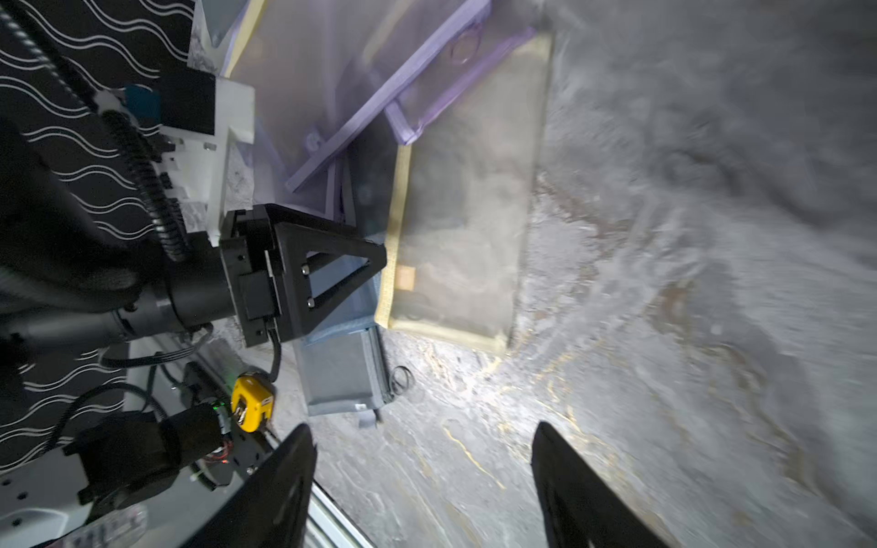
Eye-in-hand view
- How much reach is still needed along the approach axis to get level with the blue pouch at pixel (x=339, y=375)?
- 7.0 in
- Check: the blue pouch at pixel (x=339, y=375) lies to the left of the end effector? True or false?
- true
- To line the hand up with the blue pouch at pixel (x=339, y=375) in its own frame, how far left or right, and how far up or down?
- left 3.7 in, down 5.8 in
